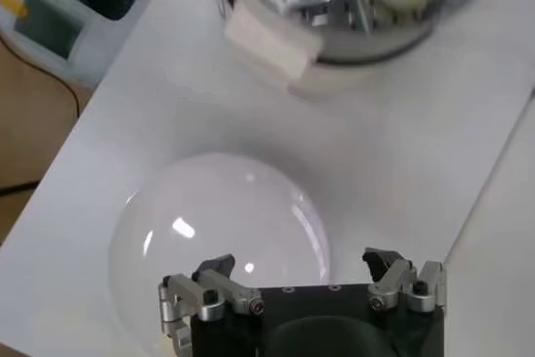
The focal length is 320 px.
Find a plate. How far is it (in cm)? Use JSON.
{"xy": [213, 243], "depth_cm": 46.7}
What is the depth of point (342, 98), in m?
0.499
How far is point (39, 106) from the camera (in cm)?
109.3
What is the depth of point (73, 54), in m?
0.915
